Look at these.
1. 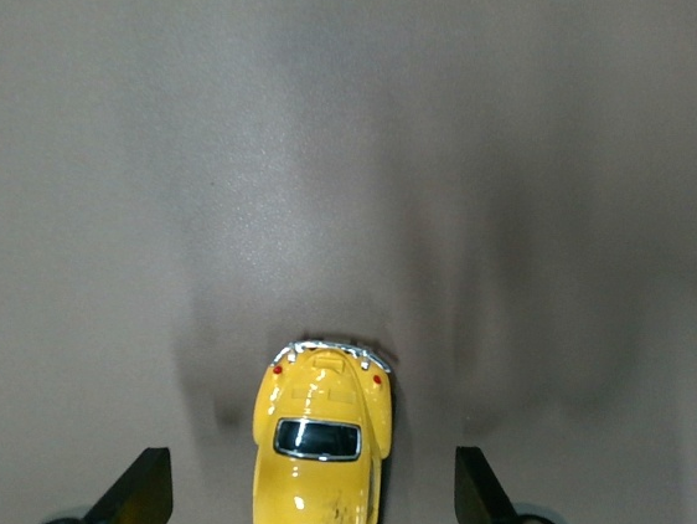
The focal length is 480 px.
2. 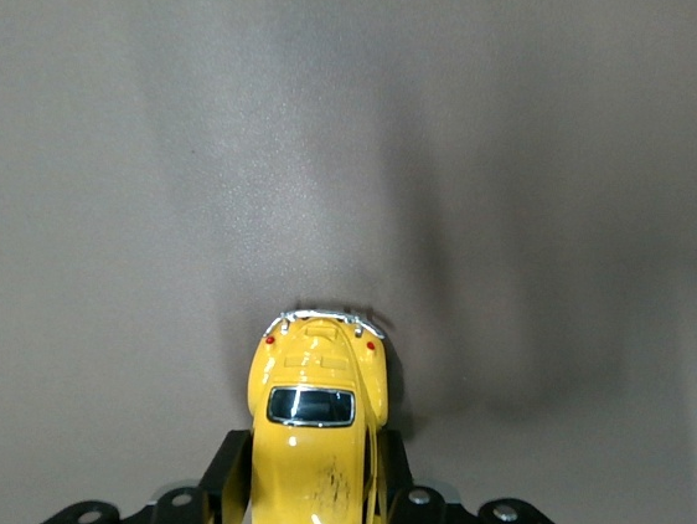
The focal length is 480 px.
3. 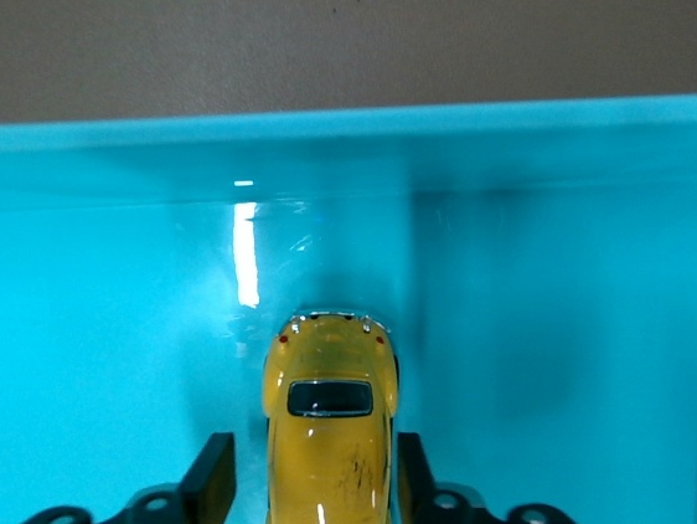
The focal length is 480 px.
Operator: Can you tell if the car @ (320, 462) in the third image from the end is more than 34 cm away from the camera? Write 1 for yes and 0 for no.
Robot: 0
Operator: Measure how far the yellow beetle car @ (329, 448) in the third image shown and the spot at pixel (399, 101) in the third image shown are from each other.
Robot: 11.5 cm
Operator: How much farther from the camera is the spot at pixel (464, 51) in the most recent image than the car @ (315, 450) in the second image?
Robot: 3.0 cm
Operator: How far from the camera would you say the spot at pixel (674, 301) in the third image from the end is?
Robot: 15.2 cm
